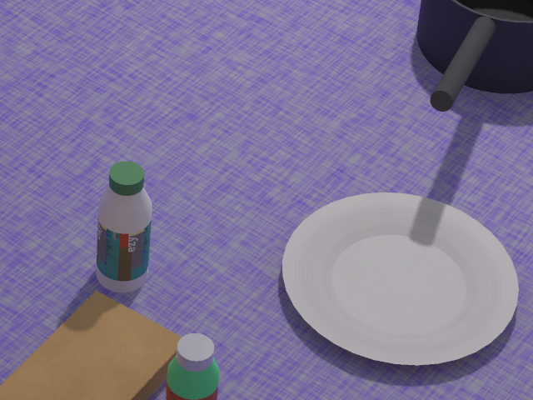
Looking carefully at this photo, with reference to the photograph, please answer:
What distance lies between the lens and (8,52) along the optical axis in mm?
1963

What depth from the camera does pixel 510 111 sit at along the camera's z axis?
6.442ft

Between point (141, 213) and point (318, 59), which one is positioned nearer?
point (141, 213)

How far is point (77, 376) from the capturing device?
1632 mm

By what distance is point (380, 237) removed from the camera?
1.811 meters

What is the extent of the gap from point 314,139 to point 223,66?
137 mm

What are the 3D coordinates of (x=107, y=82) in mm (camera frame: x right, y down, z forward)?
(-159, -118, 1944)

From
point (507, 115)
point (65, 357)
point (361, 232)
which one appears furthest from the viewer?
point (507, 115)

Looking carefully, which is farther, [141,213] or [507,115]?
[507,115]

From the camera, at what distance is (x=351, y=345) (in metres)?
1.698

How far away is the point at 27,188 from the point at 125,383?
275mm

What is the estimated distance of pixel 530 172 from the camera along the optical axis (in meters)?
1.899

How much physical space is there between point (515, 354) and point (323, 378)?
177 mm

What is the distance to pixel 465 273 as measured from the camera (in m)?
1.786

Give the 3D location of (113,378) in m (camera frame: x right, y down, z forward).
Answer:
(-0.129, 0.150, 1.634)

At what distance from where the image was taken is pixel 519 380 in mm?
1704

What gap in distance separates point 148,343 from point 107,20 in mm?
470

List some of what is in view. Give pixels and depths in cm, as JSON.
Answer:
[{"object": "plate", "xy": [400, 278], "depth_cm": 177.5}]
